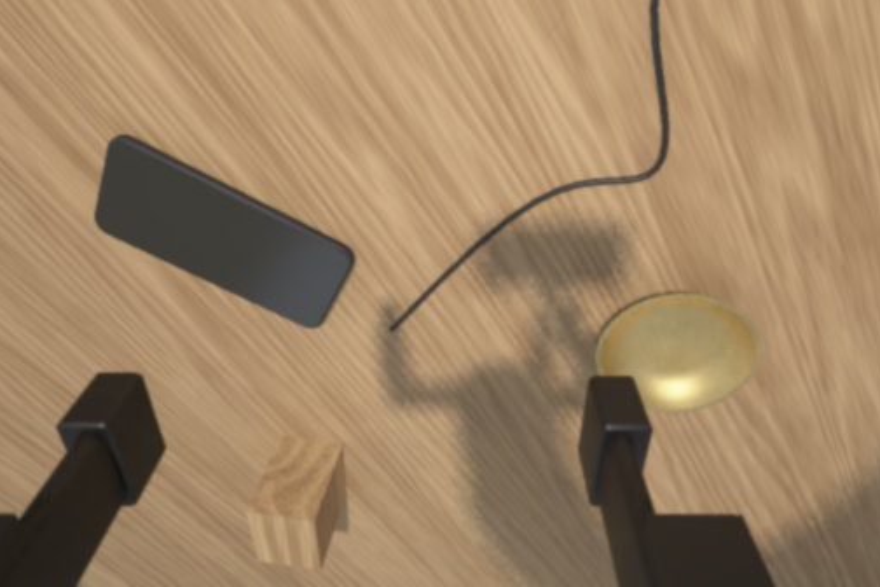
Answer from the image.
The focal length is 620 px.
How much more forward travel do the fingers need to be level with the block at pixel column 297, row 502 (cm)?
20.2 centimeters

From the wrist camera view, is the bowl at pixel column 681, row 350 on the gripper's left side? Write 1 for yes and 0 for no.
0

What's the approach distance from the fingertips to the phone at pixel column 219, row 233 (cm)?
24.1 centimeters

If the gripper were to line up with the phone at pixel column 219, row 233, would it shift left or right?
left

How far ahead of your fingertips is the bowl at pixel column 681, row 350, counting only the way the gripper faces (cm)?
21.2 centimeters

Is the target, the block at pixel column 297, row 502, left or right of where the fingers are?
left

